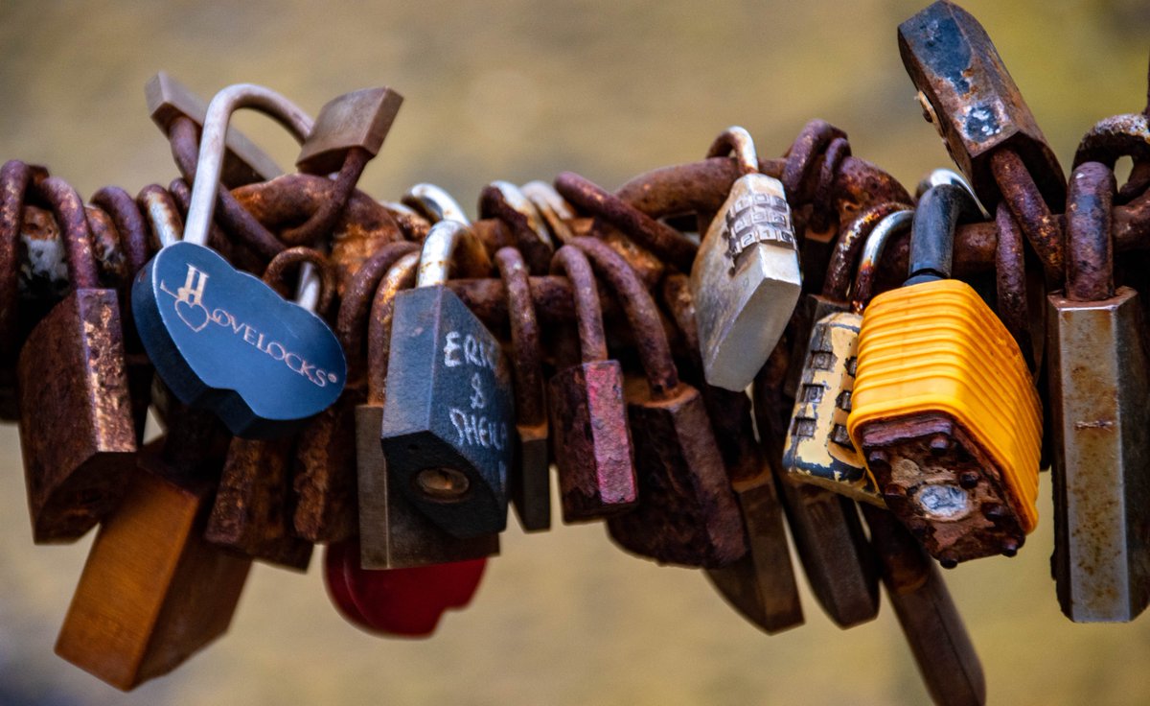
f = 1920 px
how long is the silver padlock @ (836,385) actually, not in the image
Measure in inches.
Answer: 2.1
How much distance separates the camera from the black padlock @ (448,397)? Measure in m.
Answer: 0.374
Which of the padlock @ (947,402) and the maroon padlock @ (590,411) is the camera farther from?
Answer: maroon padlock
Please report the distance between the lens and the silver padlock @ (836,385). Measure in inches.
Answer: 14.6
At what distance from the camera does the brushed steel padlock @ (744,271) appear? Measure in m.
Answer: 0.381
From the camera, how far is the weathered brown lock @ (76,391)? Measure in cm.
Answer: 38.3
